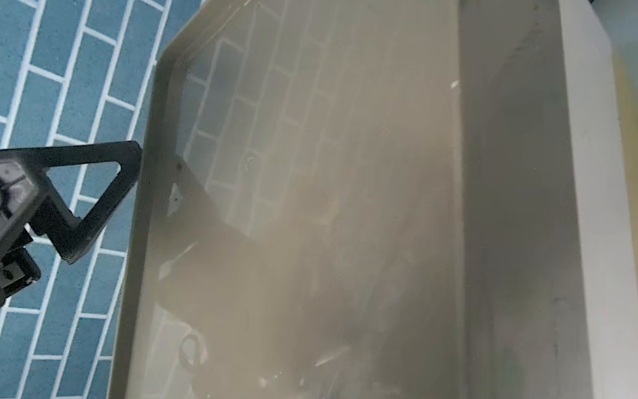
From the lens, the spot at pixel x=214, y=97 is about 204 mm away.
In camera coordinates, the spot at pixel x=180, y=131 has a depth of 224 mm.
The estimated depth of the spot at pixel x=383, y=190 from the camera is 110 mm.
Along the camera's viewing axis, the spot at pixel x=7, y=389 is 587 mm out.
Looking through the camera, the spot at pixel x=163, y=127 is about 243 mm away.
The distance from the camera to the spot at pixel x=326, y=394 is 111 mm.
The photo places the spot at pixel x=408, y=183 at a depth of 105 mm.
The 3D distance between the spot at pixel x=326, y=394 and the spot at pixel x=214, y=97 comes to 139 mm.
